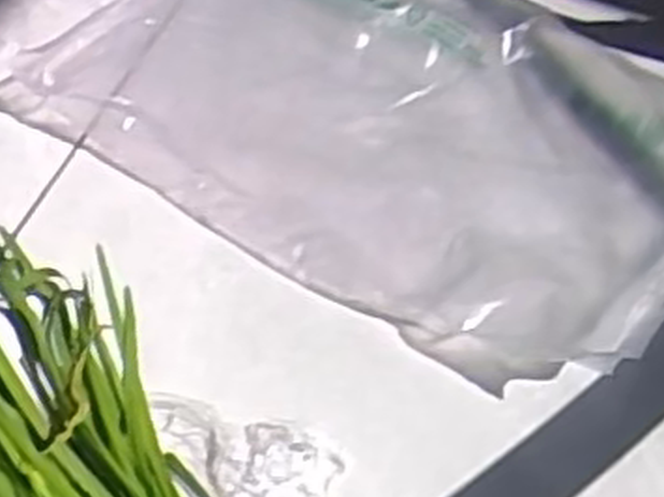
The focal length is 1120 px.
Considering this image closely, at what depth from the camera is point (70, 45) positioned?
22.69 inches

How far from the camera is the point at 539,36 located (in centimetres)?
62.5

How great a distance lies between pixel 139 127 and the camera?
0.55m

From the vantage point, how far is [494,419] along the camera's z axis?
0.47 metres

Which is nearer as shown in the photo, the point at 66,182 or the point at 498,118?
the point at 66,182

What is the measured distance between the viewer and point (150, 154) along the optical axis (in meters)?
0.54

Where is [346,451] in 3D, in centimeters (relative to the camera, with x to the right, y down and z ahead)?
(0.6, 8.1, 45.0)

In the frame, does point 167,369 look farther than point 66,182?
No

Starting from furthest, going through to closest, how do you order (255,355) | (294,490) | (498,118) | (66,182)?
(498,118)
(66,182)
(255,355)
(294,490)

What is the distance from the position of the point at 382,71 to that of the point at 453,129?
5.5 cm

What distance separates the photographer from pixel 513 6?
25.18 inches

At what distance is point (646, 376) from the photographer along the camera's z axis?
49.1cm

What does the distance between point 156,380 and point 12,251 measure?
0.10 meters

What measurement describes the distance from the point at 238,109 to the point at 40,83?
10.1cm

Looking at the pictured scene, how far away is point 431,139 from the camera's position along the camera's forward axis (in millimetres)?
578

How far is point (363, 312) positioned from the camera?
502mm

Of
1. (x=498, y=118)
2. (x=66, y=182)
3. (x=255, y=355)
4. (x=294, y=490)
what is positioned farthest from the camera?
(x=498, y=118)

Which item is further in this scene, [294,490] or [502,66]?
[502,66]

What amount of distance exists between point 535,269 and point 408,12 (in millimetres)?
188

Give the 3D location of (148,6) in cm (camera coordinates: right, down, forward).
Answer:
(-9.9, -13.1, 60.3)

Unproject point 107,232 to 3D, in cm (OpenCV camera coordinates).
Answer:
(-10.6, -0.7, 52.5)

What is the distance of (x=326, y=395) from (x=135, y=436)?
0.08 meters

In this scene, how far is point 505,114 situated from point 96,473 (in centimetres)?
30.0
